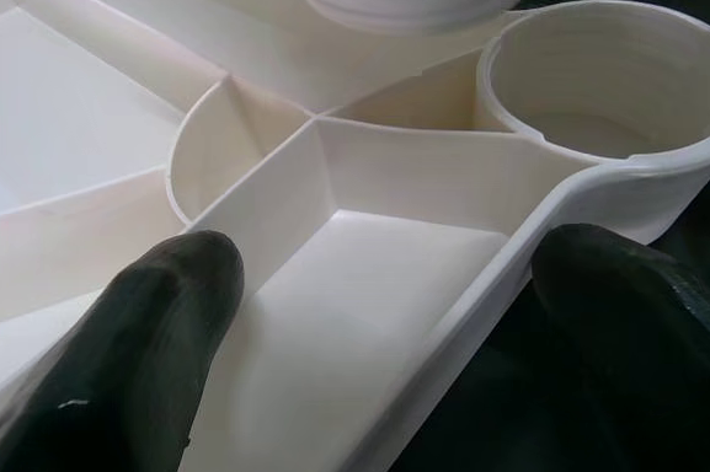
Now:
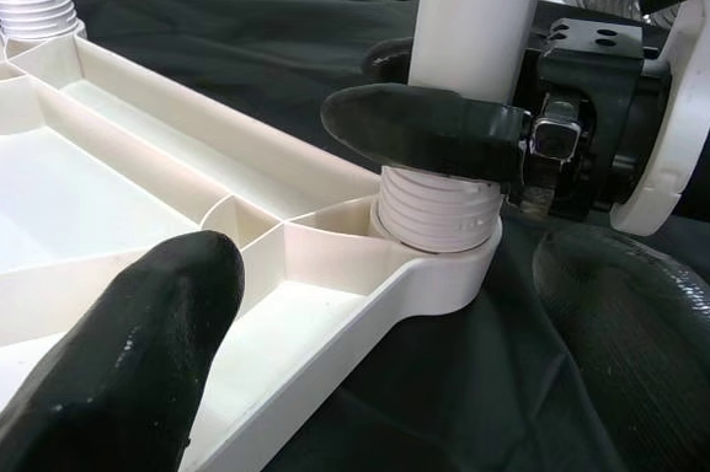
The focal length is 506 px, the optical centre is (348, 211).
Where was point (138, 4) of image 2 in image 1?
out of view
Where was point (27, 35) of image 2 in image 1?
out of view
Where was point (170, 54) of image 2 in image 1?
out of view
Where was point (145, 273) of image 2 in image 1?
on the gripper
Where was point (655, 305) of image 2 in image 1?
on the gripper
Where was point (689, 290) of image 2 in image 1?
on the gripper
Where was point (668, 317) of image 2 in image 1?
on the gripper
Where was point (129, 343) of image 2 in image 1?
on the gripper
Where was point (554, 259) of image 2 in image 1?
on the gripper
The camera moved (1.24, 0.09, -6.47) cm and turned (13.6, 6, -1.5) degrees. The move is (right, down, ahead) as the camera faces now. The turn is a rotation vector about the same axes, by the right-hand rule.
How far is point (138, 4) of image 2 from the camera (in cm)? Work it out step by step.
Same point in image 1: out of view, so can't triangulate
Estimated depth ≈ 52.9 cm
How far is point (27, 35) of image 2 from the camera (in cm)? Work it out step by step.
Same point in image 1: out of view, so can't triangulate
Estimated depth ≈ 32.9 cm
